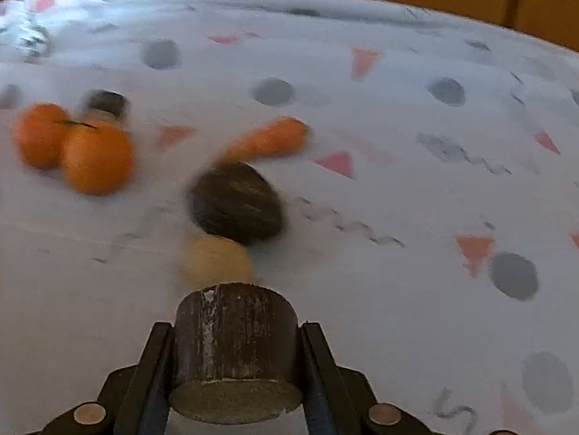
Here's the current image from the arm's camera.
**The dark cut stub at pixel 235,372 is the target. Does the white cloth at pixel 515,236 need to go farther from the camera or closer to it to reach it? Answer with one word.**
closer

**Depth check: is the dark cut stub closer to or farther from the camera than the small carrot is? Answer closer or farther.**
closer

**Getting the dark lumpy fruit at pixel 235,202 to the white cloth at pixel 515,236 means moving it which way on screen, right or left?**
right

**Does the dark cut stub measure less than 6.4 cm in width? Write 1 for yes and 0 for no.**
1

